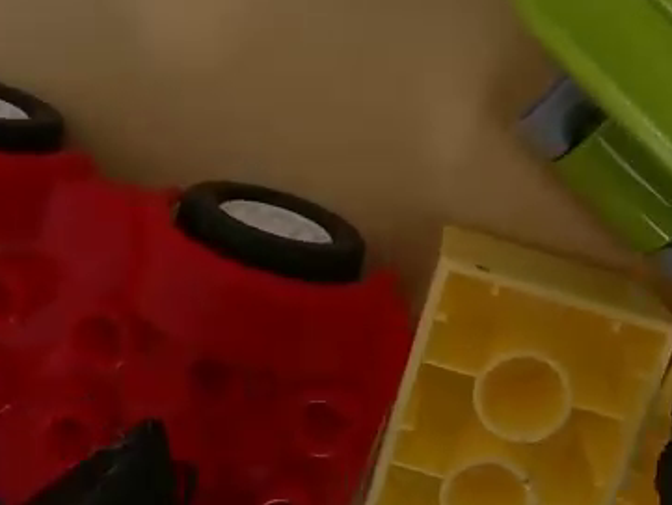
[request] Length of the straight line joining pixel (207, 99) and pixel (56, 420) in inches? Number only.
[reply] 2.0
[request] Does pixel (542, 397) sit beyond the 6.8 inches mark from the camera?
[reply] No
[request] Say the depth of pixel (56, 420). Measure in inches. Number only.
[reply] 3.9
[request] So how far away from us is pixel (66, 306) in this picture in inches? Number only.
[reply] 3.9
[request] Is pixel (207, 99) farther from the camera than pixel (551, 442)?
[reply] Yes
